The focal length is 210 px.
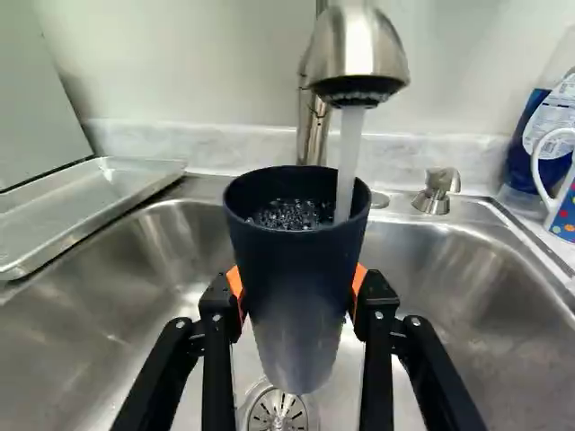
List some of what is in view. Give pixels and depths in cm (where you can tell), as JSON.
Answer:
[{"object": "faucet", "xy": [359, 49], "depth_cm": 9.8}, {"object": "soap pump", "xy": [437, 189], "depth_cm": 31.1}, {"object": "sink", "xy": [466, 260], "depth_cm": 30.0}, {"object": "drain", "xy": [278, 409], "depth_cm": 30.3}, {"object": "shiny metal tray", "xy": [90, 224], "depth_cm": 26.5}, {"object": "dotted blue mug", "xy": [566, 211]}]

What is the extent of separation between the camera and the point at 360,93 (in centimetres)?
10.2

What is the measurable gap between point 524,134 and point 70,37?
0.817 m

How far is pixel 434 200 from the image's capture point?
322 mm

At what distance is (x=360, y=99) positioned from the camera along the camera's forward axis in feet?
0.343

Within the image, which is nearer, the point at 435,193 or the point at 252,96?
the point at 435,193

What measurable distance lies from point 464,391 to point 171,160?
0.520 m

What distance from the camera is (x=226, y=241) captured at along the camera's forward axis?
39.0cm

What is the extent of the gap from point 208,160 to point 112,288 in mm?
286

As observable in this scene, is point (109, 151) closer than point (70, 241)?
No

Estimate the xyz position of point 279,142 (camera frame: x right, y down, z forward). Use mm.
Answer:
(-30, -157, 416)

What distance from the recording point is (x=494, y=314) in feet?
0.897

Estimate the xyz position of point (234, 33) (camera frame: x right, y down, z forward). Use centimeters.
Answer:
(-10.2, -31.6, 35.4)

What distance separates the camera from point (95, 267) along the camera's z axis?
290 mm

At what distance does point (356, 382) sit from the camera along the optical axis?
1.071 ft

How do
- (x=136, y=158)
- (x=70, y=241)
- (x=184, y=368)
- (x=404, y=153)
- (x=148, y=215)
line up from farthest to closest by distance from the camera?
(x=136, y=158) → (x=404, y=153) → (x=148, y=215) → (x=70, y=241) → (x=184, y=368)

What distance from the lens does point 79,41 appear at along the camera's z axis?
39.8 cm

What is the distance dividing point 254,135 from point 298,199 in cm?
32.2
